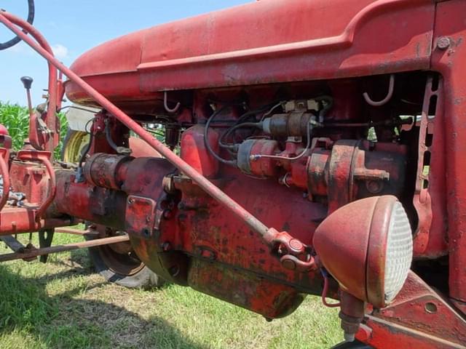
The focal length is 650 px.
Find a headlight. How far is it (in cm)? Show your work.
Position in the image: (368, 248)
Endpoints: (359, 200), (379, 306)
Size in pixels = √((379 - 359)² + (306 - 200)²) = 108 px
Physical size ≈ 17.5 cm
Distance = focal length × physical size / size in pixels = 650 × 17.5 / 108 = 105.3 cm
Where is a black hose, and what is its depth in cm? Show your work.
Position in the image: (207, 135)
Endpoints: (213, 112), (220, 161)
Size in pixels = √((220 - 213)² + (161 - 112)²) = 49 px
Physical size ≈ 10.3 cm
Distance = focal length × physical size / size in pixels = 650 × 10.3 / 49 = 136.6 cm
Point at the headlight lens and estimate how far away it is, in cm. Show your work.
Position in the image: (397, 252)
Endpoints: (391, 301), (400, 203)
Size in pixels = √((400 - 391)² + (301 - 203)²) = 98 px
Physical size ≈ 15.9 cm
Distance = focal length × physical size / size in pixels = 650 × 15.9 / 98 = 105.5 cm
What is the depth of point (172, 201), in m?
1.423
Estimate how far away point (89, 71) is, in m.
1.556
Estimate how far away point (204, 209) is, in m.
1.391
